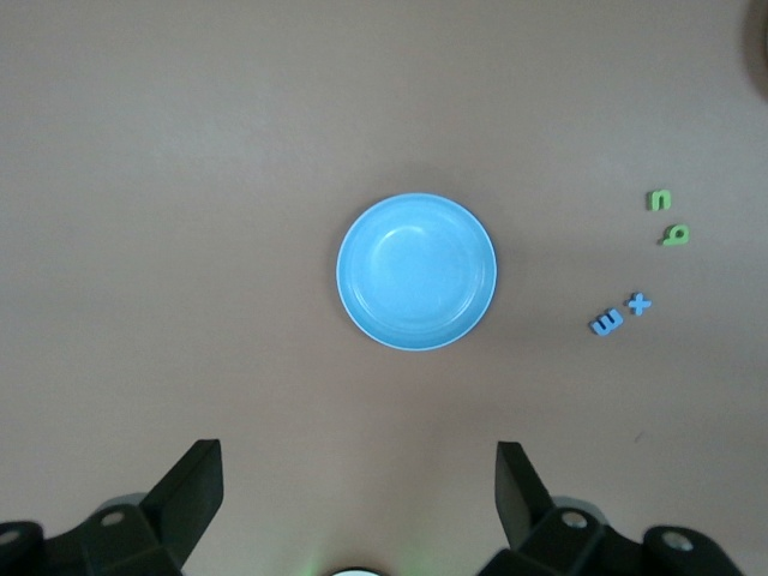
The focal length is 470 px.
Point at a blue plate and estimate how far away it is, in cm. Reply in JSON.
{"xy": [417, 258], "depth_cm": 59.9}
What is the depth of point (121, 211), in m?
0.59
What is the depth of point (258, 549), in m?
0.70
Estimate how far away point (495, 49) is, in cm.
55.0
